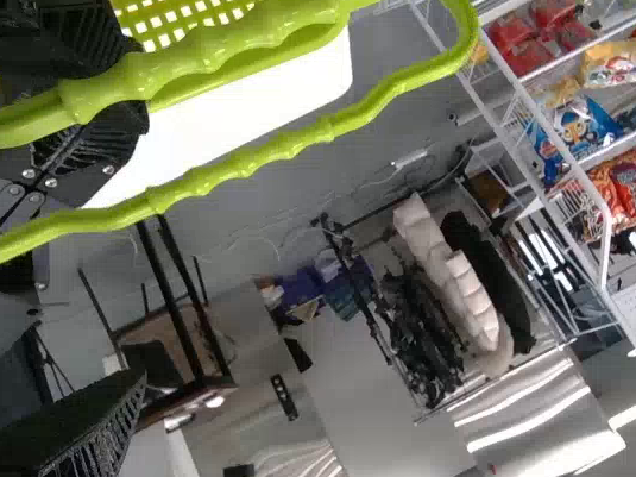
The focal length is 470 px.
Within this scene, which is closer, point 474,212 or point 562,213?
point 562,213

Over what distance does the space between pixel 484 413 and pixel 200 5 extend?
357.3cm

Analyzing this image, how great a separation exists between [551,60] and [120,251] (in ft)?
7.33

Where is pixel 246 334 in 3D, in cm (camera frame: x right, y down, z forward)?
(-57.2, 77.8, 376.9)

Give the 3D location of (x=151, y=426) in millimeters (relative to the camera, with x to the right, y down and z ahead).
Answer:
(-575, 651, 1609)

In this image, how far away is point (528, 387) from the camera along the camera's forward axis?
10.977 ft

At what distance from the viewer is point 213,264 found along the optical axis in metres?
3.30

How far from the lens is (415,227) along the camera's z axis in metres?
3.17

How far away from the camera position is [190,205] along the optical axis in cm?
253.6

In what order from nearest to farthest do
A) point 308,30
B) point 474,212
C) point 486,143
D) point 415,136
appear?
point 308,30 → point 415,136 → point 486,143 → point 474,212

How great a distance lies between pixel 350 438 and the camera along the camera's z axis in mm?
4747

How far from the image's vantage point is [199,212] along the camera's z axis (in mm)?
2634

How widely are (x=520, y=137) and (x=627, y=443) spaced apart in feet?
13.04

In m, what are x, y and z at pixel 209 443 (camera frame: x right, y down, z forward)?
(-0.832, 1.578, 3.572)

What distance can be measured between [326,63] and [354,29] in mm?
1295

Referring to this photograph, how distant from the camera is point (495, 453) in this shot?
3295 mm

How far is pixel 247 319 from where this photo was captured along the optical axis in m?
3.80

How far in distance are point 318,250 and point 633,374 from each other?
15.649ft

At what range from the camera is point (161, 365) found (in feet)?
9.09

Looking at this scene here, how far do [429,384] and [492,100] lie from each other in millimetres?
1770

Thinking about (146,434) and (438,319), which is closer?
(146,434)

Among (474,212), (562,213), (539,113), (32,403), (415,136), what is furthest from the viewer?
(474,212)

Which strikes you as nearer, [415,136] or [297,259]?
[415,136]
